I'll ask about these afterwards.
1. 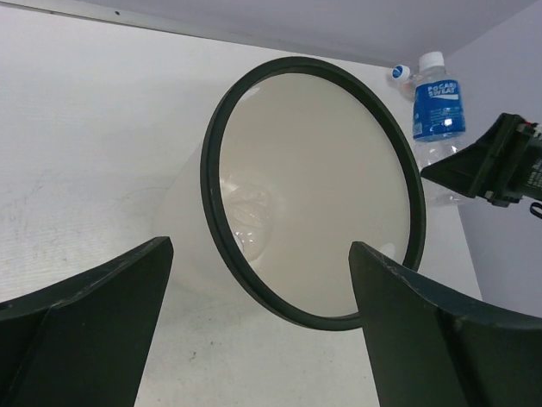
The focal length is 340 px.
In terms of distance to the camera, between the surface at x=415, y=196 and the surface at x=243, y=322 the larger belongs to the surface at x=243, y=322.
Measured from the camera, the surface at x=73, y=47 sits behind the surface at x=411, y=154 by 4.7 in.
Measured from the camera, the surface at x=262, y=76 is 9.0 in away.
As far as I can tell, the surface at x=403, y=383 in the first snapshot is 3.5 in from the camera.
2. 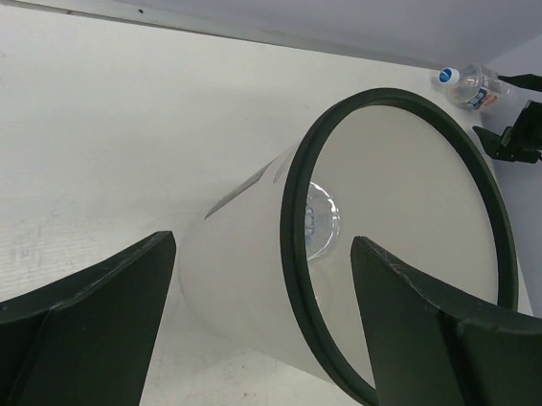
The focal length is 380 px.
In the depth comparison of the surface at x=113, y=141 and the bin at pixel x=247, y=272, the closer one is the bin at pixel x=247, y=272.
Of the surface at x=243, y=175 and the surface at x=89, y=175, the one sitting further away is the surface at x=243, y=175.
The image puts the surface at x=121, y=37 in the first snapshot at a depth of 17.6 in.
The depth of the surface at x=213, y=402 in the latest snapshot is 15.2 in.
